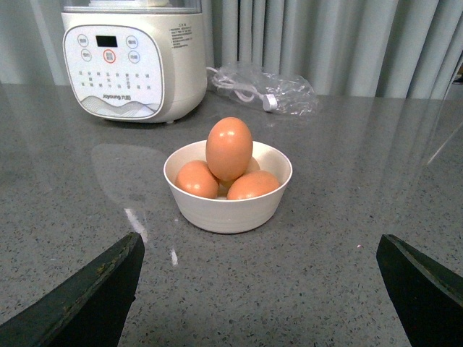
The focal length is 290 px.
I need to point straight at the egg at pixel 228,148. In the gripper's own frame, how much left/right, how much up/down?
It's 0.011 m left and 0.035 m down in the gripper's frame.
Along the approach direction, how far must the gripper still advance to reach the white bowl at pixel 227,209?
Approximately 0.111 m.
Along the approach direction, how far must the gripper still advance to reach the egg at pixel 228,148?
Approximately 0.155 m.
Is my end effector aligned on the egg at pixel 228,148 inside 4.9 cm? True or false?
true
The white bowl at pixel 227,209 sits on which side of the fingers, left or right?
From what I can see, left.
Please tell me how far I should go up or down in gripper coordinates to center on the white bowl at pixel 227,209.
Move 0.068 m down.
